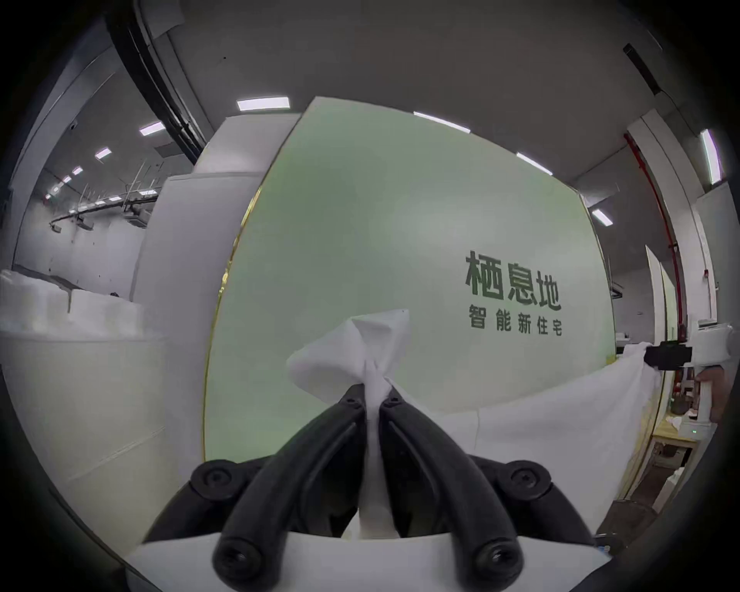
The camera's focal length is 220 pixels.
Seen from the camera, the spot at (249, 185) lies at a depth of thirty-one centimetres.
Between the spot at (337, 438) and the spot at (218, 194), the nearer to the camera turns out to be the spot at (337, 438).
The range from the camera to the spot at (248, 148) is thirty-two centimetres.
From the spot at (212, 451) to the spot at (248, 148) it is fifty-one centimetres.
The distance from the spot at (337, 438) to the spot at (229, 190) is thirty-nine centimetres.
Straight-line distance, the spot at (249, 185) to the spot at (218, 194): six centimetres.
